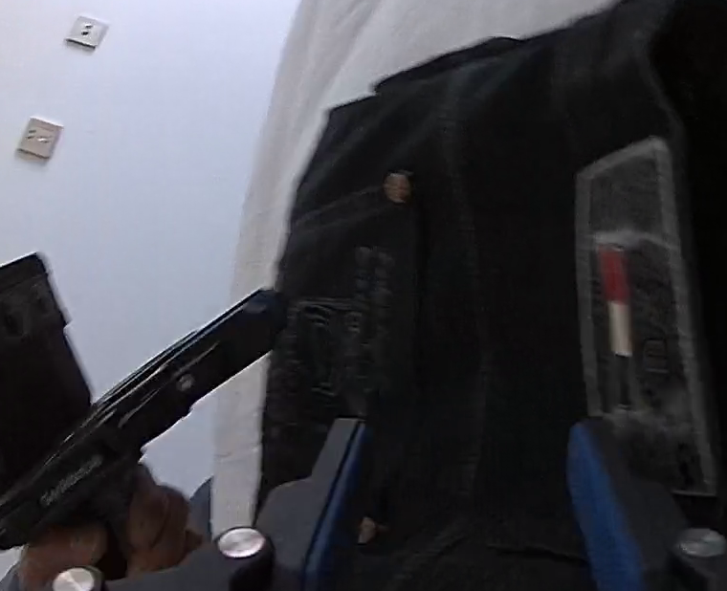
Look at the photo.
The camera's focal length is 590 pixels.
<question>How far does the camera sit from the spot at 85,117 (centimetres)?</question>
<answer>That's 134.3 cm.</answer>
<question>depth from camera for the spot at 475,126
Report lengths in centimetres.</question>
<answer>Around 17.7 cm.</answer>
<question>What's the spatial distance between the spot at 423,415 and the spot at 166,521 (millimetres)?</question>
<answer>My estimate is 145 mm.</answer>
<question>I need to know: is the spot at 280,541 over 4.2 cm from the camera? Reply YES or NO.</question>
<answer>YES.</answer>
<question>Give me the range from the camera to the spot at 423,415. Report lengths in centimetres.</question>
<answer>Its depth is about 20.0 cm.</answer>
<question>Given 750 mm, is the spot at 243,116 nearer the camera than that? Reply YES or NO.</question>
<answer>NO.</answer>
